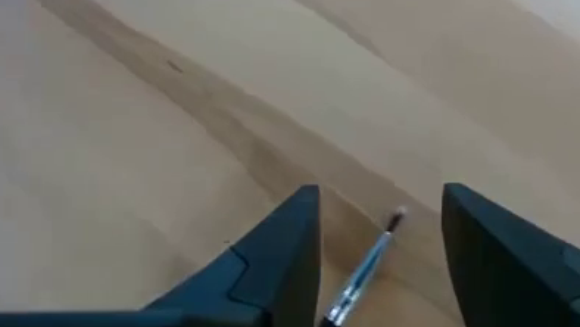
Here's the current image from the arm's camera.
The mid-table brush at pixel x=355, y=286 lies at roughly 144 millimetres from the camera.
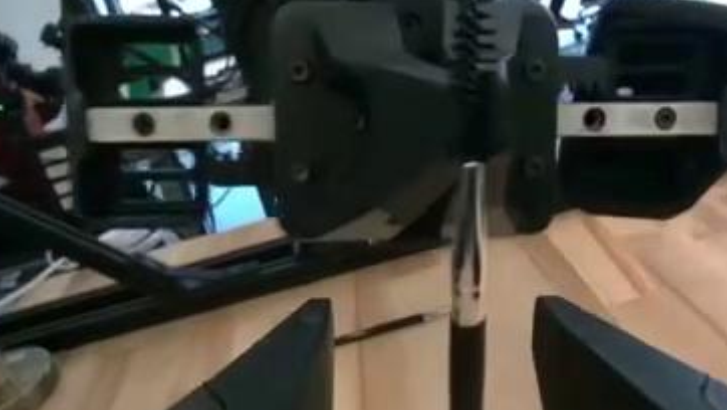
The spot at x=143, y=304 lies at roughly 576 millimetres from the camera.
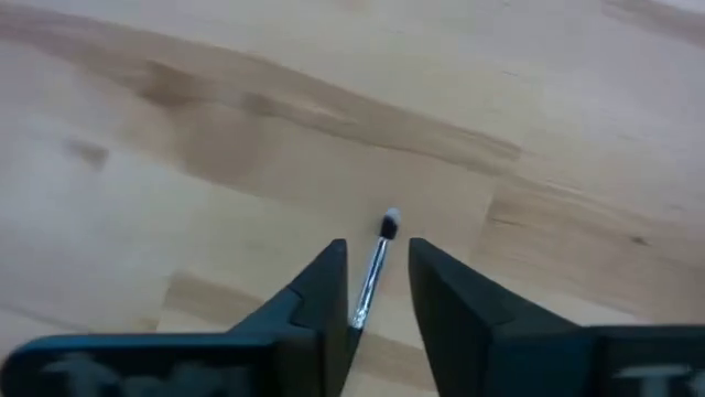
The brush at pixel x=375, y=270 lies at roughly 165 millimetres from the camera.
